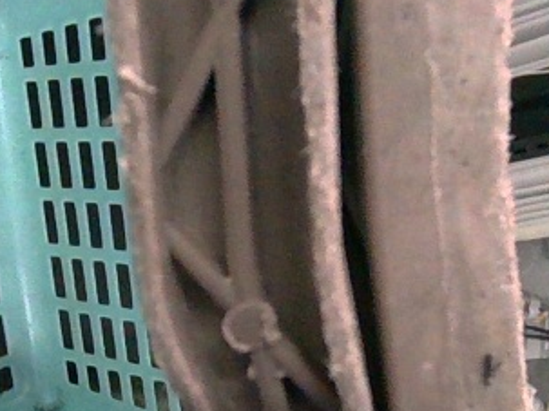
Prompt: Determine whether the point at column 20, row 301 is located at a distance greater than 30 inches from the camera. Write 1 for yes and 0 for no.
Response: 0

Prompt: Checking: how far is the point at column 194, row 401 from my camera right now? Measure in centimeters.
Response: 7.3 centimeters.

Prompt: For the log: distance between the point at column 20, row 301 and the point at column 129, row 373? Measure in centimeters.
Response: Just about 7.2 centimeters.

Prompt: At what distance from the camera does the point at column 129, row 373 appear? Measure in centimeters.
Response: The camera is 33.0 centimeters from the point at column 129, row 373.

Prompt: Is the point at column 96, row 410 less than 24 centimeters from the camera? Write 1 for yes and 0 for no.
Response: 0

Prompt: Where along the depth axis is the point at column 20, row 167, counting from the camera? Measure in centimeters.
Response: Depth: 34.3 centimeters.

